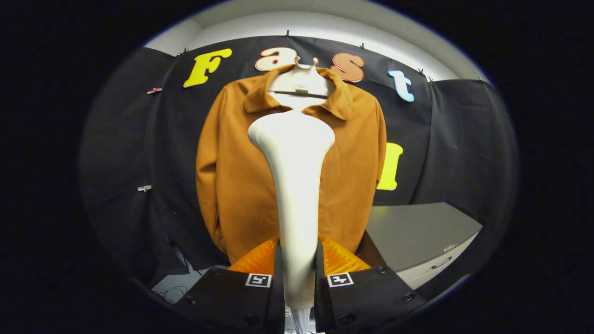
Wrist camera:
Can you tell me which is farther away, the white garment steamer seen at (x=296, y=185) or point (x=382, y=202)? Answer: point (x=382, y=202)
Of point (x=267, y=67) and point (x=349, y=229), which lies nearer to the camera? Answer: point (x=349, y=229)
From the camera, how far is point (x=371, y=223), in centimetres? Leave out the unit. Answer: 36.3
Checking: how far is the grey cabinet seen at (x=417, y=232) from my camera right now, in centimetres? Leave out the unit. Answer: 28.5
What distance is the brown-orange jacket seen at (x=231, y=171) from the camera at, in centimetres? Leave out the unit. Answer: 28.8
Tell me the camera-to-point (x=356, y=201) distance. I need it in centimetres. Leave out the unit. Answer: 30.2
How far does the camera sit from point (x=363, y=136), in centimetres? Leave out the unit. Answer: 28.8
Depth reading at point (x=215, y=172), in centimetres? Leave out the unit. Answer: 30.7
